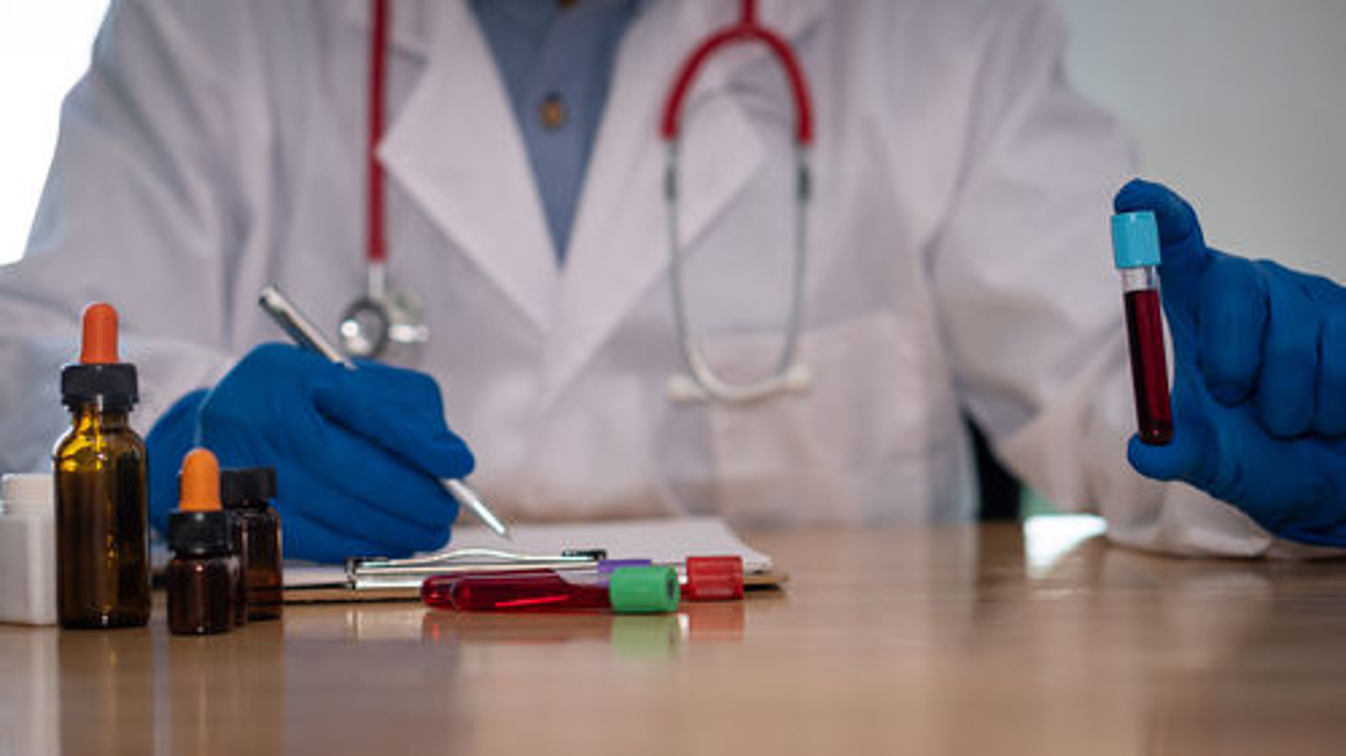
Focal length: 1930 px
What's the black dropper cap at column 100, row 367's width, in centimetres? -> 2.3
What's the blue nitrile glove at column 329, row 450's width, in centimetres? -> 8.0
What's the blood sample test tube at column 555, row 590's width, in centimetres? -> 1.3
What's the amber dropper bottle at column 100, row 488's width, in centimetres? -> 2.8
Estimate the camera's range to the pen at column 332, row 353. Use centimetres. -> 76.5
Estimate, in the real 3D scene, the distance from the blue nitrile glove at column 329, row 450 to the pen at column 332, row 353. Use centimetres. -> 3.9
